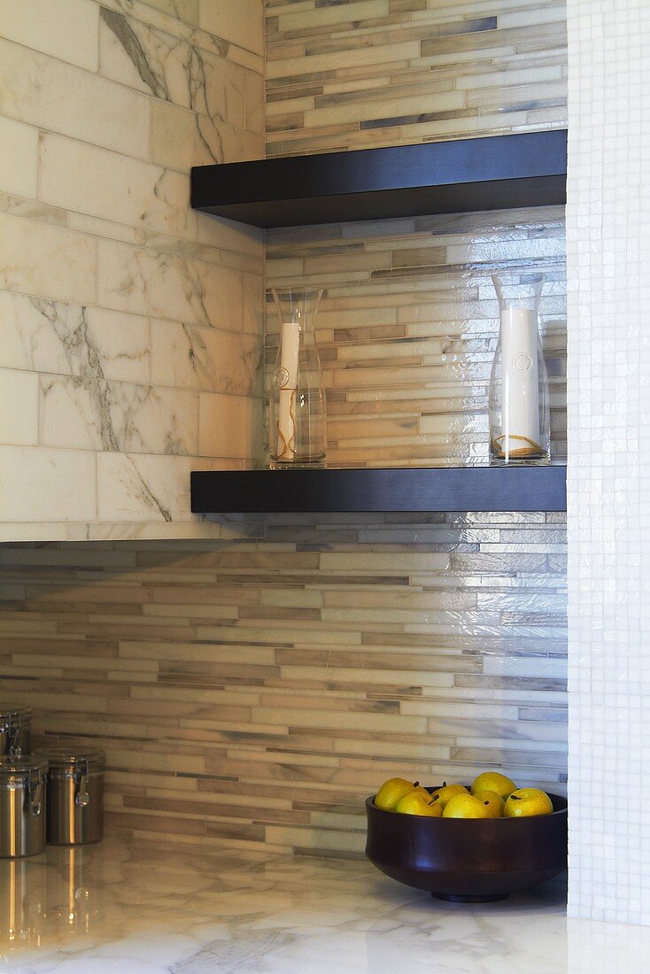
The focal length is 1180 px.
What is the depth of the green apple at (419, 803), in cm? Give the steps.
Endpoints: (396, 805), (442, 808)
Real size ~ 6.2 cm
Apparent size = sqrt((442 - 396)**2 + (808 - 805)**2) = 46 px
Depth = focal length * real size / apparent size = 1180 * 6.2 / 46 = 159.0 cm
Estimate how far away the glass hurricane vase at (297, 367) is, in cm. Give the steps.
Endpoints: (299, 288), (299, 466)
Real size ~ 26.9 cm
Apparent size = 466 - 288 = 178 px
Depth = focal length * real size / apparent size = 1180 * 26.9 / 178 = 178.3 cm
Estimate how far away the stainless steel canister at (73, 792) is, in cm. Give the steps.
Endpoints: (72, 749), (79, 846)
Real size ~ 16.3 cm
Apparent size = sqrt((79 - 72)**2 + (846 - 749)**2) = 97 px
Depth = focal length * real size / apparent size = 1180 * 16.3 / 97 = 198.3 cm
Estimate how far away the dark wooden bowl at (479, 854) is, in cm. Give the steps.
Endpoints: (365, 850), (567, 847)
Real size ~ 26.7 cm
Apparent size = sqrt((567 - 365)**2 + (850 - 847)**2) = 202 px
Depth = focal length * real size / apparent size = 1180 * 26.7 / 202 = 156.0 cm
